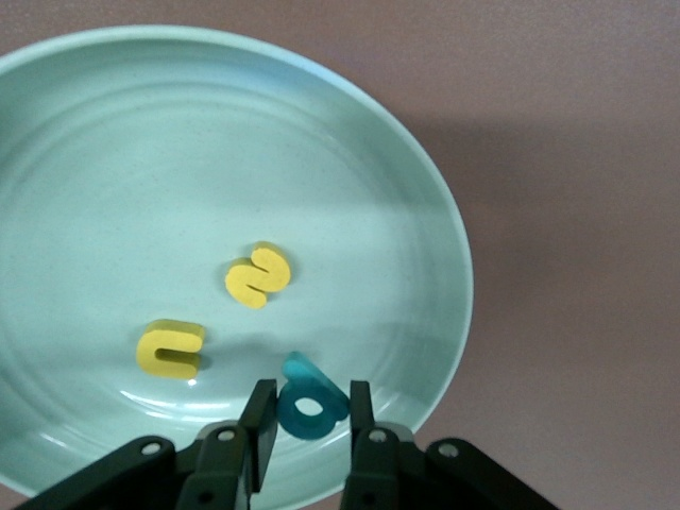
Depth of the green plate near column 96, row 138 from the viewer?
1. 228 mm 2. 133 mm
2
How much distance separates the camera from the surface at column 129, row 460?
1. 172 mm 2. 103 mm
2
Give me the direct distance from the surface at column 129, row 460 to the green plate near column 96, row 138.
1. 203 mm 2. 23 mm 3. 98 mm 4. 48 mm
3
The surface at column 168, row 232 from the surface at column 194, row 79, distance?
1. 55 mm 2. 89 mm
1
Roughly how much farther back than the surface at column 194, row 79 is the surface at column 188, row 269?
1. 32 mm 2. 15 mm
1
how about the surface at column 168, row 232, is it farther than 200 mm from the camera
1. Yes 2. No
2
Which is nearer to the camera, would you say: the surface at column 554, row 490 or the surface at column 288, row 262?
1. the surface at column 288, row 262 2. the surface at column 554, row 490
1
